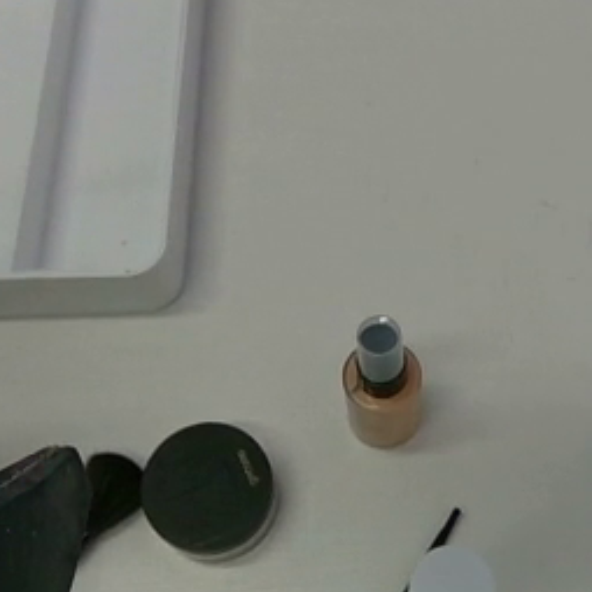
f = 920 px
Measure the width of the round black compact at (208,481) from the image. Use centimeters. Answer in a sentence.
The span of the round black compact at (208,481) from edge to edge is 6.1 cm.
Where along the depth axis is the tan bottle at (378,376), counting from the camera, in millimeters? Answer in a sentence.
The tan bottle at (378,376) has a depth from the camera of 392 mm.
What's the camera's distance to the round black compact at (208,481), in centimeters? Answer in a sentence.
Seen from the camera, the round black compact at (208,481) lies at a depth of 42.9 cm.
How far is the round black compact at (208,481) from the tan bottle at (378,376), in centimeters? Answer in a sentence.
The straight-line distance between the round black compact at (208,481) and the tan bottle at (378,376) is 10.0 cm.
